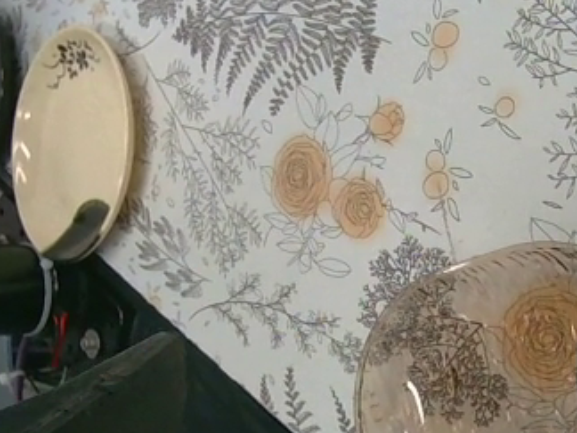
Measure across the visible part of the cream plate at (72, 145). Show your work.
Physical span: about 13.6 cm
Edge pixels: (63, 235), (84, 27)
Apparent span = sqrt((84 - 63)^2 + (235 - 27)^2) = 209 px
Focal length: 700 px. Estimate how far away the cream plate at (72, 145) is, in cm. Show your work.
Depth = focal length * physical span / apparent span = 700 * 13.6 / 209 = 45.6 cm
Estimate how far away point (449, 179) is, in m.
0.282
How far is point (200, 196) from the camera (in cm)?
38.5
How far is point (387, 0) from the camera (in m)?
0.302
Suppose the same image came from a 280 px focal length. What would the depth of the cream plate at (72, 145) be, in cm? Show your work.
Depth = focal length * physical span / apparent span = 280 * 13.6 / 209 = 18.2 cm
